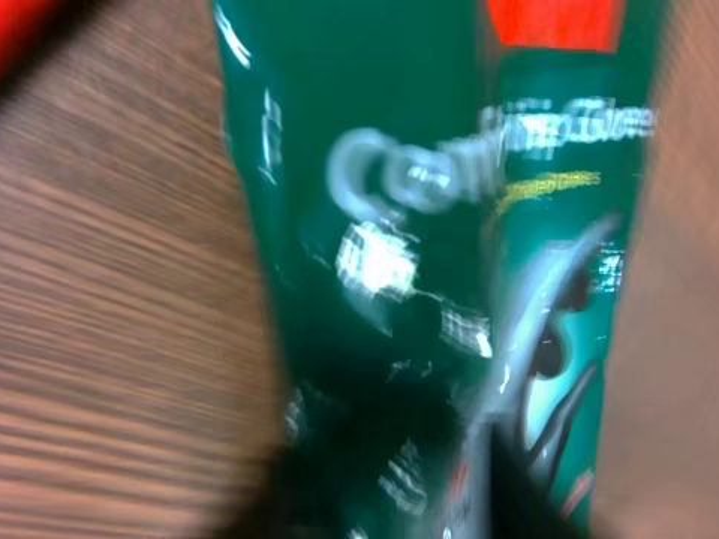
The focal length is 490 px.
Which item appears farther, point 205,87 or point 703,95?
point 703,95

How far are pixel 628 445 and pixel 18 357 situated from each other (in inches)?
8.77

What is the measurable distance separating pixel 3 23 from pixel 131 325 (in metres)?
0.06

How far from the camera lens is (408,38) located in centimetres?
9.8

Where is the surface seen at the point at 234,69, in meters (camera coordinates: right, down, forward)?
(-0.025, -0.041, 0.102)

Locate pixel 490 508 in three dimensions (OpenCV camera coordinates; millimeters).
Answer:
(17, 32, 63)

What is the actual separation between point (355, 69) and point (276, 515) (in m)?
0.08

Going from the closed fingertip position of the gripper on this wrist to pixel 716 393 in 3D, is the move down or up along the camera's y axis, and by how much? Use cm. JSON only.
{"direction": "down", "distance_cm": 2.6}

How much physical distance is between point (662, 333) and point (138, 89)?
0.20m

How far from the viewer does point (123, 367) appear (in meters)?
0.12

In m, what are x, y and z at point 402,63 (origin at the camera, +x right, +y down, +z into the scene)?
(0.009, -0.042, 0.099)

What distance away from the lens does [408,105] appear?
0.331 ft

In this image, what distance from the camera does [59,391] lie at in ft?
0.39

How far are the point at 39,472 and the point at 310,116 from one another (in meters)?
0.11

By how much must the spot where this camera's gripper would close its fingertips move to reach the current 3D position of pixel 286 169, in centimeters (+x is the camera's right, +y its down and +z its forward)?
(-2.3, -5.5, 0.9)

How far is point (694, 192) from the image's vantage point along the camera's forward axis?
0.17m

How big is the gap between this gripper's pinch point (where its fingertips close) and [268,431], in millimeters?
59

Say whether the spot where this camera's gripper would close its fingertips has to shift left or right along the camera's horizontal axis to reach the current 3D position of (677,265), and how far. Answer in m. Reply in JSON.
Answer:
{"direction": "right", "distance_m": 0.114}

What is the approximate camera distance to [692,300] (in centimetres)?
18.6

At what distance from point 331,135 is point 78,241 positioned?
5.9 centimetres

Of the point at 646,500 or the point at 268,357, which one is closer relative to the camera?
the point at 268,357

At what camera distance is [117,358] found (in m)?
0.12

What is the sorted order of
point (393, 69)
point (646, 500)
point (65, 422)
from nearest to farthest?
point (393, 69)
point (65, 422)
point (646, 500)

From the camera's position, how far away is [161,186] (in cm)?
11.1

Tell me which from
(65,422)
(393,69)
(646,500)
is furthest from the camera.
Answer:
(646,500)

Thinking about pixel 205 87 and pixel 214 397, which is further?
pixel 214 397

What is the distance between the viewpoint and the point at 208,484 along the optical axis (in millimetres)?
142
